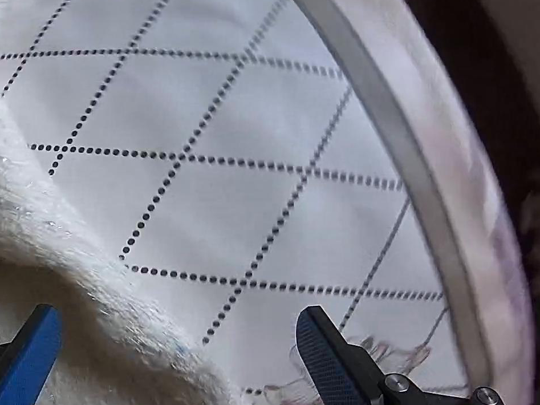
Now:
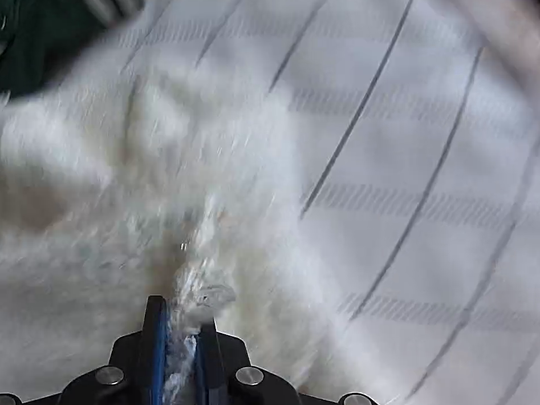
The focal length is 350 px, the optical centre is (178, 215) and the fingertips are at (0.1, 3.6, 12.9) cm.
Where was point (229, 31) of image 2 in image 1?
out of view
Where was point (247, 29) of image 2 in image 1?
out of view
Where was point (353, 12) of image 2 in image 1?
out of view
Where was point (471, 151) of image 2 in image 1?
[193, 0]
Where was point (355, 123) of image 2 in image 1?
out of view
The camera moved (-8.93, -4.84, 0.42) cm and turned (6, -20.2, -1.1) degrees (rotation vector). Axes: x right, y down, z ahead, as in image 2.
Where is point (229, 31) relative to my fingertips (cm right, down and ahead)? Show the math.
Match in image 1: out of view, so can't triangulate
Estimated depth ≈ 20.2 cm
Right of the camera ≈ 3.3 cm
Down from the camera ≈ -11.8 cm
From the fingertips = (right, down, depth) - fingertips = (3.3, -11.8, 20.2) - (0.1, 3.6, 12.9) = (3.2, -15.4, 7.3) cm
Between the fingers? no
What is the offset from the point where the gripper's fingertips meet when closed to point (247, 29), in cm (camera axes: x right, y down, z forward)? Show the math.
Match in image 1: out of view, so can't triangulate
Estimated depth ≈ 19.6 cm
Right of the camera ≈ 4.4 cm
Down from the camera ≈ -11.7 cm
From the fingertips = (right, down, depth) - fingertips = (4.4, -11.7, 19.6) - (0.1, 3.6, 12.9) = (4.3, -15.3, 6.7) cm
Between the fingers? no
